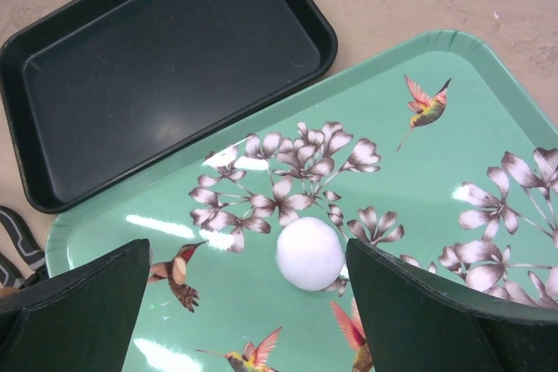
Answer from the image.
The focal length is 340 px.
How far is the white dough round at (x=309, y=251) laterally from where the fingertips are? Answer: 4.8 centimetres to the right
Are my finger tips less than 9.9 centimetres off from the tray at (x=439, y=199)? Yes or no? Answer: no
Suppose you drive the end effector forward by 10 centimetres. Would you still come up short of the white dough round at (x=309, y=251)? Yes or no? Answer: no
